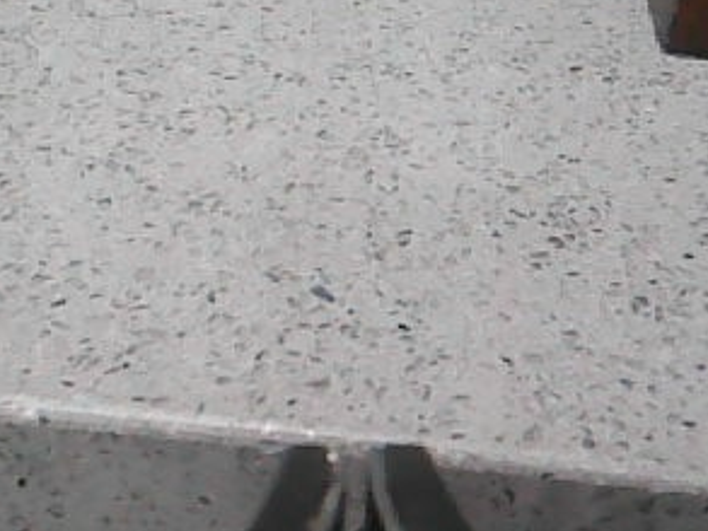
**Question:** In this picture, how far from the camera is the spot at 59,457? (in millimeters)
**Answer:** 184 mm

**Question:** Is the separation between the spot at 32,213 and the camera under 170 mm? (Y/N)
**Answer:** N

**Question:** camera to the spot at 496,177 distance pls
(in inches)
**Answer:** 9.0 in

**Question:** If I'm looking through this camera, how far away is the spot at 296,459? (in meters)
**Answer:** 0.106 m

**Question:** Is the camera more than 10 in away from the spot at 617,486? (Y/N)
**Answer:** N

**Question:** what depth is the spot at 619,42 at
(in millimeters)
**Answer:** 273 mm

